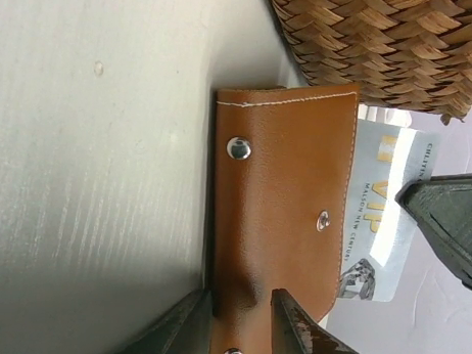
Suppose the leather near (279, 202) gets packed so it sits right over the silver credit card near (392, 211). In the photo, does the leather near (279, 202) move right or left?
Right.
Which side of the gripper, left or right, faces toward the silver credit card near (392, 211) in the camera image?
Right.
